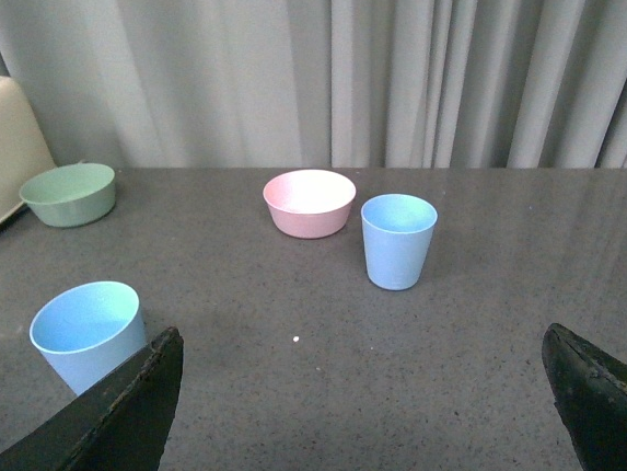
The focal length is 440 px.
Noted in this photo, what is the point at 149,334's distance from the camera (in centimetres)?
42.2

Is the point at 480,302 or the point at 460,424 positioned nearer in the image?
the point at 460,424

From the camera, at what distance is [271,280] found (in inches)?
19.06

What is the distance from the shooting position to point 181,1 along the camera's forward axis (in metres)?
0.62

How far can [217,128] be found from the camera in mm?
728

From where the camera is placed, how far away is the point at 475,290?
46.1 cm

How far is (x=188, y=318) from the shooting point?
0.44 metres

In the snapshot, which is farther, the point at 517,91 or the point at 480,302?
the point at 517,91

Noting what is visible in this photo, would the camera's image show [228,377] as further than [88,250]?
No

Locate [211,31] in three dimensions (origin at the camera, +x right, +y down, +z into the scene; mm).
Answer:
(-147, -295, 633)

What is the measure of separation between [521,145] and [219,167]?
0.51 m

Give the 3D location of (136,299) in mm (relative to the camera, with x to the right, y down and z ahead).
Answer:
(-141, 51, 351)

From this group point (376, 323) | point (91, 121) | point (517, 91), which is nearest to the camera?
point (376, 323)

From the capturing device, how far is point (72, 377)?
32.5 centimetres

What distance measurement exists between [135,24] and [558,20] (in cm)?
59.1

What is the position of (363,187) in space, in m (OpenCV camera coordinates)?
(0.077, -0.073, 0.666)

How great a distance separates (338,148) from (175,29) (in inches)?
11.78

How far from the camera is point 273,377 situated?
0.37m

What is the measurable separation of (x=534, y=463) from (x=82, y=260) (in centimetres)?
50.6

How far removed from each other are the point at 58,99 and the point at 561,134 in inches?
32.19

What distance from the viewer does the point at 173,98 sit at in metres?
0.69

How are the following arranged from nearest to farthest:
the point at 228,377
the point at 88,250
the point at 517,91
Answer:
the point at 228,377, the point at 88,250, the point at 517,91

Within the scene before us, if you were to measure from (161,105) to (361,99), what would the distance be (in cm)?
31.3
